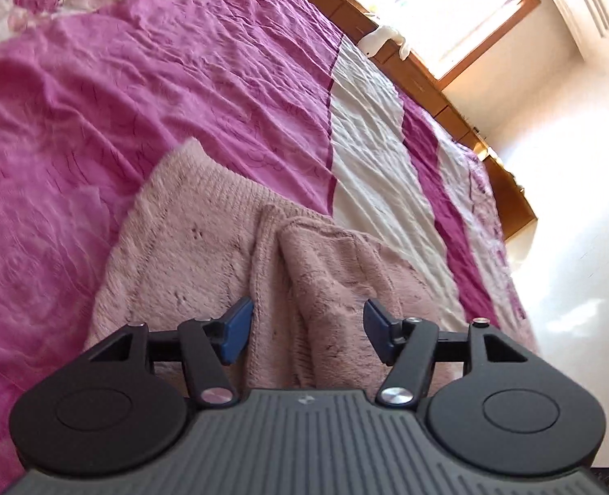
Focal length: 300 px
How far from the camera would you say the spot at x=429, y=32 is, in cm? ~200.9 cm
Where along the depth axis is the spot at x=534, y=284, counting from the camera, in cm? ~161.0 cm
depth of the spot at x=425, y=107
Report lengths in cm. ~205.9 cm
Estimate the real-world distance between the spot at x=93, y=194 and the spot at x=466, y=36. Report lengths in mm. ~3032 mm
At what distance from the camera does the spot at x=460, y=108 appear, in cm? ~240.5 cm
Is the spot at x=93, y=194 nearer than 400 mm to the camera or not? Yes
